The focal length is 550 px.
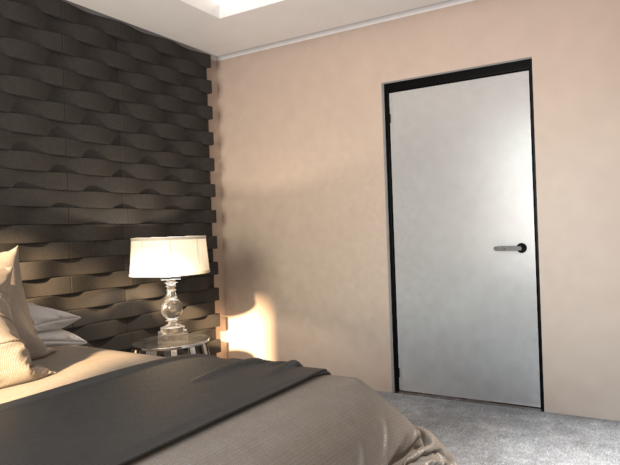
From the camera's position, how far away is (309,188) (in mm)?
4010

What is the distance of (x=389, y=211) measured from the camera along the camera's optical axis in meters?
3.69

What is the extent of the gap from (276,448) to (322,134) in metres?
2.78

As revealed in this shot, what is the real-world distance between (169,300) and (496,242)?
2.02 m

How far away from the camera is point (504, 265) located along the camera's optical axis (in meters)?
3.26

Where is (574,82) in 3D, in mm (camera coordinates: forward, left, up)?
(2957, -1498, 850)

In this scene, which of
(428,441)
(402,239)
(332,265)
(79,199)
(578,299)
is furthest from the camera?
(332,265)

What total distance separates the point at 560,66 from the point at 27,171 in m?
3.04

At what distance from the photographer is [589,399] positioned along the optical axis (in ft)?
9.68

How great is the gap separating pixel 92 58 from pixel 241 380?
8.29 ft

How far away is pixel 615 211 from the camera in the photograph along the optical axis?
9.35 ft

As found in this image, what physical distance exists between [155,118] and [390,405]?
2.71 m

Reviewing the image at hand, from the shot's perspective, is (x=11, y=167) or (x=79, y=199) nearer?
(x=11, y=167)

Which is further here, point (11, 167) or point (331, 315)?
point (331, 315)

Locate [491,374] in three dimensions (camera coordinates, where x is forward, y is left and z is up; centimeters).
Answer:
(332, -113, -89)

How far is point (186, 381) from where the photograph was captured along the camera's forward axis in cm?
186

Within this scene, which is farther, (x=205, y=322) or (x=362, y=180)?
(x=205, y=322)

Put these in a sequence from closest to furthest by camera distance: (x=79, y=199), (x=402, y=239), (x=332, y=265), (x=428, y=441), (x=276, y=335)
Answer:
(x=428, y=441) → (x=79, y=199) → (x=402, y=239) → (x=332, y=265) → (x=276, y=335)

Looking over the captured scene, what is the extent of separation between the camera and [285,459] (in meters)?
1.45

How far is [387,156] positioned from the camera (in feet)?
12.1

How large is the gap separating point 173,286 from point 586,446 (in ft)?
8.03

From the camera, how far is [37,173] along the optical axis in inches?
127

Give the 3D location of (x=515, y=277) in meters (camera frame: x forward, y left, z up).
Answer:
(3.23, -1.25, -0.28)
